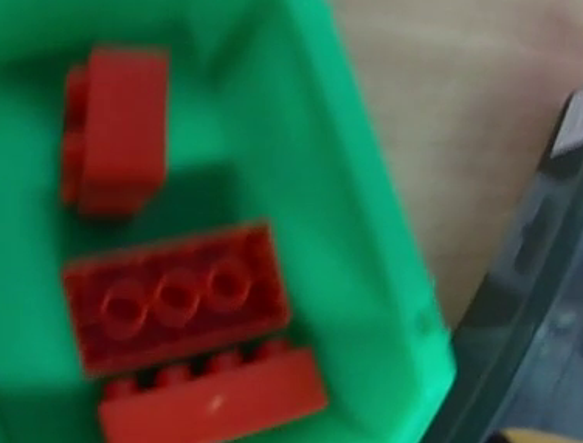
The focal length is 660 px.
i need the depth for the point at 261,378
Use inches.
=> Estimated at 7.1in.
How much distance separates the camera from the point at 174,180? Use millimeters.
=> Roughly 210mm from the viewpoint.
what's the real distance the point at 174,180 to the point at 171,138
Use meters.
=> It comes to 0.014m.
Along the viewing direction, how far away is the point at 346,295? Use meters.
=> Close to 0.169m.
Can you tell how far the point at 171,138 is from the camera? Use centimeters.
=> Looks like 21.1cm.
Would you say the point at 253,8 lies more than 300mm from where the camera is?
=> nope
